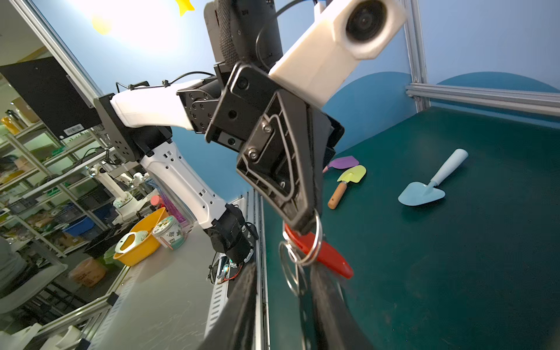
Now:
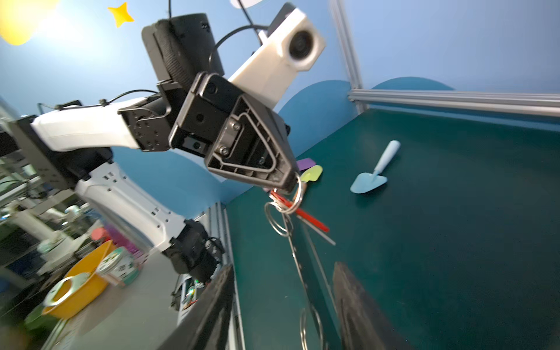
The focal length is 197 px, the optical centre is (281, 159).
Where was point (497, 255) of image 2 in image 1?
out of view
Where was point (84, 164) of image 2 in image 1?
[149, 141]
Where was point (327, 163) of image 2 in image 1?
[372, 164]
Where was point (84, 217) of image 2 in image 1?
[146, 183]
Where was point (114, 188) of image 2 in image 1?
[170, 166]
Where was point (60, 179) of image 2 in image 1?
[130, 152]
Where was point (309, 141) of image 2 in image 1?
[354, 137]
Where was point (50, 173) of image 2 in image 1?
[122, 146]
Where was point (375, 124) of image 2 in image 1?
[436, 126]
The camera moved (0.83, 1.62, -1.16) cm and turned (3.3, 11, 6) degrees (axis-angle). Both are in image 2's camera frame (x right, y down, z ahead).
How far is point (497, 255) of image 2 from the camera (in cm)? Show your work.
In image 1: out of view, so can't triangulate
Depth ~ 28.8 cm
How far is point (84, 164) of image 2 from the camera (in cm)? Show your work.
In image 1: (149, 141)
Lens distortion: small
Without the rotation = (149, 141) rotated by (-3.3, -11, -6) degrees = (85, 169)
Parallax in y = 169 - 164 = 5 px, too small to triangulate
Depth ~ 33.6 cm
